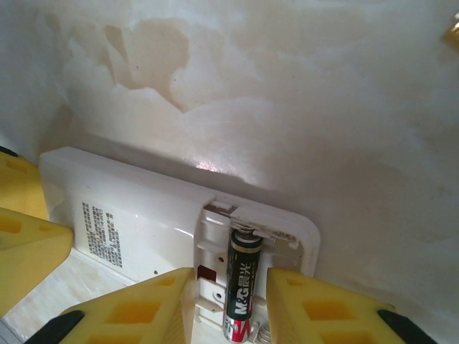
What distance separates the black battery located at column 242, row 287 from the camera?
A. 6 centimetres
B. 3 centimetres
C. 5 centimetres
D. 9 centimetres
D.
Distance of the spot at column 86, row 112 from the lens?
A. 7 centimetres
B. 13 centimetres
B.
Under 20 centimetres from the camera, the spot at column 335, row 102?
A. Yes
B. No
A.
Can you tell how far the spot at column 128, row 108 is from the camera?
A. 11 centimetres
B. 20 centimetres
A.
